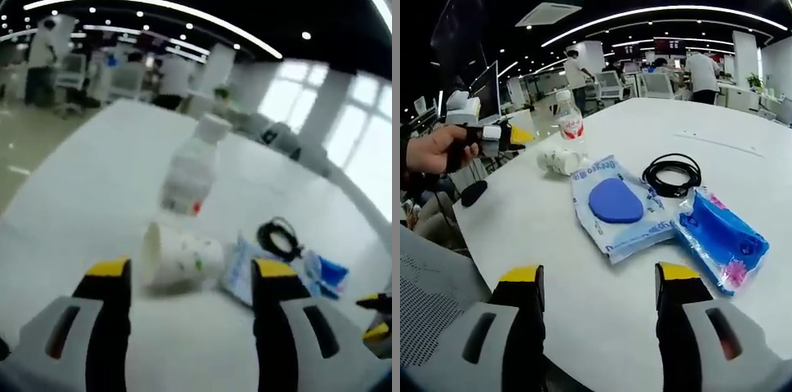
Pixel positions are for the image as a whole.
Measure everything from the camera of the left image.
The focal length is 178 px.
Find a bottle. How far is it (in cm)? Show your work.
Location: (192, 169)
Endpoints: (172, 157), (214, 170)
Span in pixels = √((214 - 172)² + (170 - 157)²) = 44 px
True span ≈ 4.7 cm
Distance = focal length · true span / span in pixels = 178 · 4.7 / 44 = 19.0 cm
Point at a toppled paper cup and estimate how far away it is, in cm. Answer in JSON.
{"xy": [176, 258], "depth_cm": 16.3}
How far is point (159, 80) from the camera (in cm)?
226.0
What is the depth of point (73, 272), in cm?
15.2
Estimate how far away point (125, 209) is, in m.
0.261
